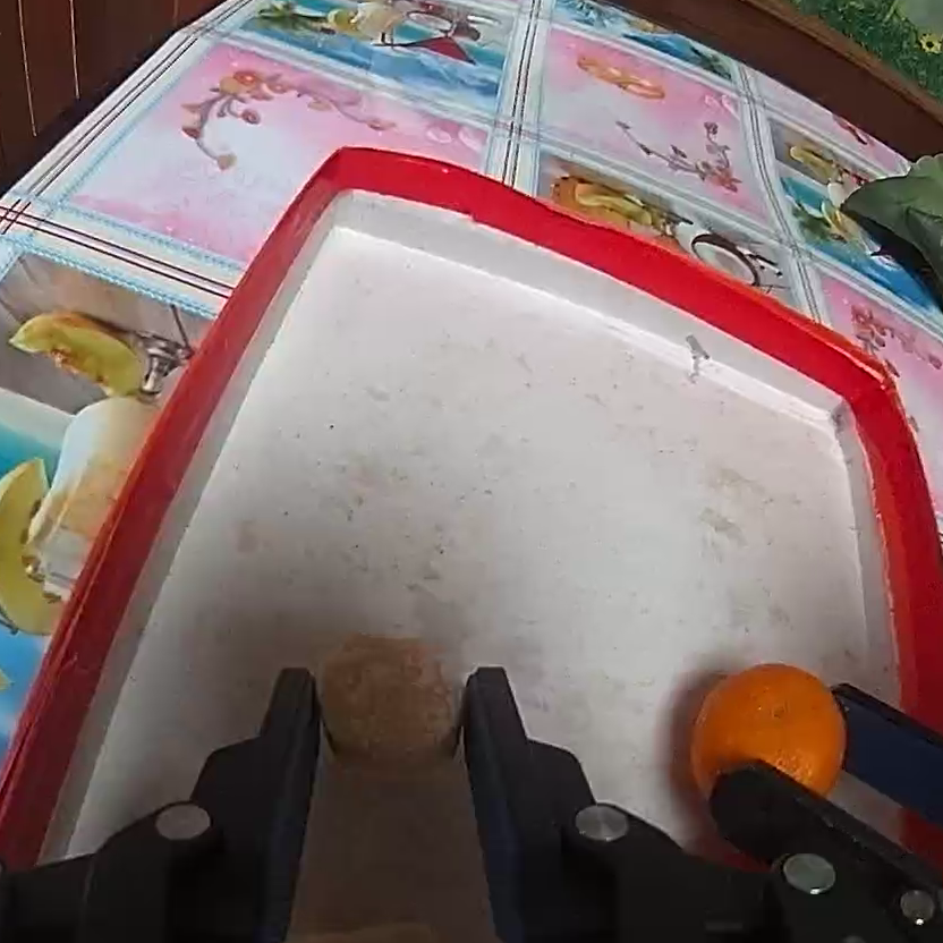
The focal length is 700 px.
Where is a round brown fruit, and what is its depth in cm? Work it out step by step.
Pixel: (388, 713)
Edges: (321, 701), (459, 701)
Apparent size = 459 - 321 = 138 px
Actual size ≈ 2.2 cm
Distance from the camera = focal length · actual size / apparent size = 700 · 2.2 / 138 = 11.2 cm
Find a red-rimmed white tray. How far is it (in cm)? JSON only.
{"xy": [550, 391], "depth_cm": 18.6}
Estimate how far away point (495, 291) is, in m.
0.202
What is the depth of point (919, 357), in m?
0.258
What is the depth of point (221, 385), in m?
0.149
